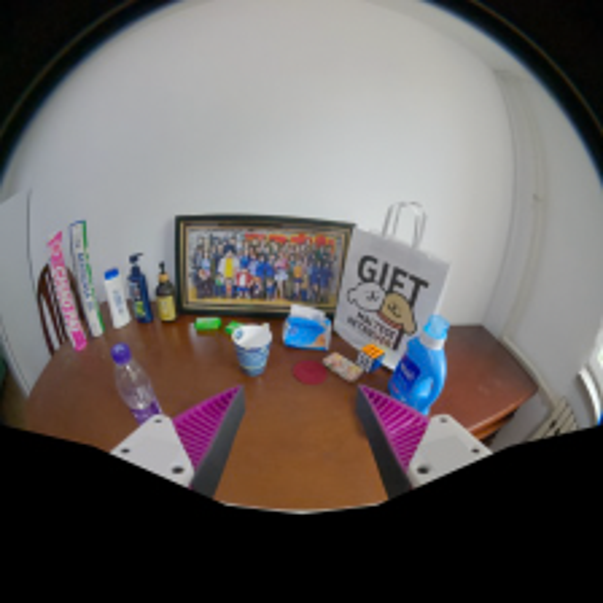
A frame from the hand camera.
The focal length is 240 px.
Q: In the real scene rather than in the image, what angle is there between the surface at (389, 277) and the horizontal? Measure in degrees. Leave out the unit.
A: 90
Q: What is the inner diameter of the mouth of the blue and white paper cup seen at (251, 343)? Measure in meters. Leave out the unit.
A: 0.08
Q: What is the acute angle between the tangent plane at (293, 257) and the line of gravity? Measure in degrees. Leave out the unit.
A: 12
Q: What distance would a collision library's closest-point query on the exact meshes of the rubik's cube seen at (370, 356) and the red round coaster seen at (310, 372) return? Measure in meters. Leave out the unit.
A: 0.09
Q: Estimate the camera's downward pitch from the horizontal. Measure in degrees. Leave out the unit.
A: 27
